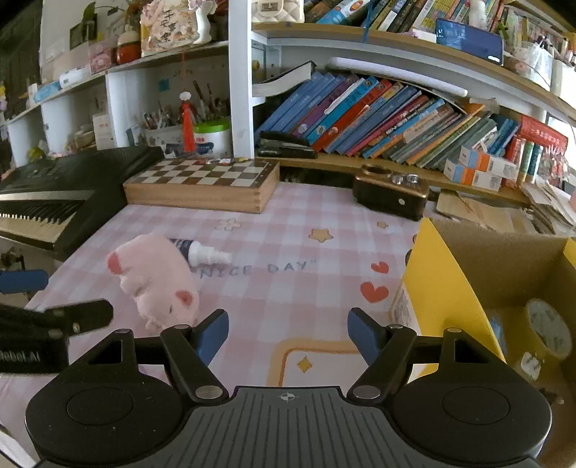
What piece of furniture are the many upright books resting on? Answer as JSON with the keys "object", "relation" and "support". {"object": "books", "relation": "on", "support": "shelf"}
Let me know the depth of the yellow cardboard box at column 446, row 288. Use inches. 6.3 inches.
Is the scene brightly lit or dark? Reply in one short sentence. The scene is brightly and evenly lit.
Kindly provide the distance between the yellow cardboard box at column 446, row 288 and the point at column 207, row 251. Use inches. 10.3 inches.
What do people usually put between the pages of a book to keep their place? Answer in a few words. A bookmark
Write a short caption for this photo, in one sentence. A robot gripper reaches over a patterned tablecloth with a plush toy, a checkered board and a row of books behind it.
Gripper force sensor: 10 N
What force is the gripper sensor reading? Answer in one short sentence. The gripper force sensor reads 10 N.
